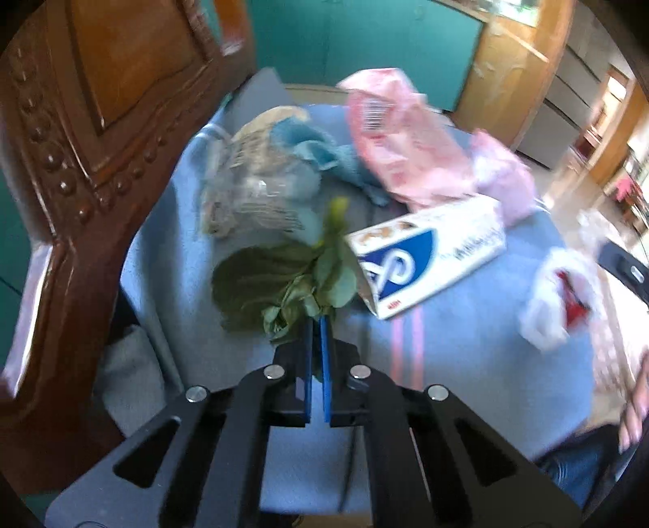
The depth of the spot at column 477, row 344 is 5.5in.
From the spot at column 470, row 244 to the spot at column 477, row 344 it is 2.8in.
Between the spot at column 460, row 217 and the spot at column 158, row 366, the one closer to the camera is the spot at column 158, row 366.
Measured from the camera, the spot at column 238, row 413 is 2.2in away.
The estimated distance from the spot at column 238, row 413 to the spot at column 359, row 449 is 3.6in.
The spot at column 422, row 194 is more remote from the camera than the spot at column 359, row 449 by 2.2in.
